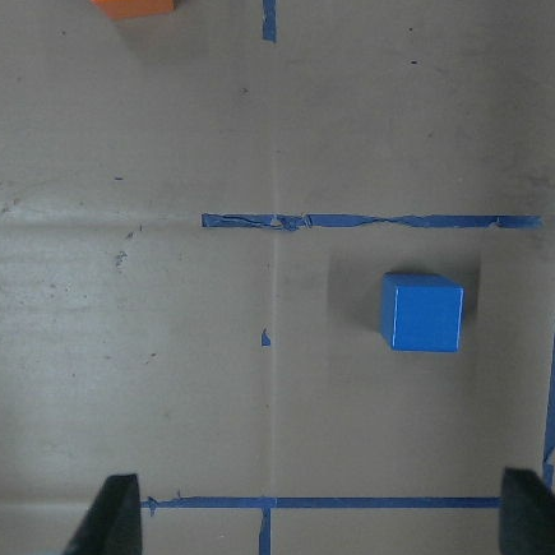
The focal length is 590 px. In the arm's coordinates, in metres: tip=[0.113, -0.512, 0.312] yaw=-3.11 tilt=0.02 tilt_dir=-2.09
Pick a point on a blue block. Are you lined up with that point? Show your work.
Blue block: pixel (421, 306)
Going straight down, the gripper lands at: (285, 306)
Error right in the image ≈ 0.095 m
Error up in the image ≈ 0.005 m
Image right, in the arm's axes = (cos(yaw), sin(yaw)) = (cos(-3.11), sin(-3.11)) = (-1.000, -0.032)
Image up, in the arm's axes = (-sin(yaw), cos(yaw)) = (0.032, -1.000)
Move = error right · image right + error up · image up = 0.095 · (-1.000, -0.032) + 0.005 · (0.032, -1.000) = (-0.095, -0.008) m
Goal = tip + move = (0.113, -0.512) + (-0.095, -0.008) = (0.018, -0.520) m
Distance to move = √((-0.095)² + (-0.008)²) = 0.095 m
Lined up (within 0.02 m)? 0.095 ≥ 0.02, so no
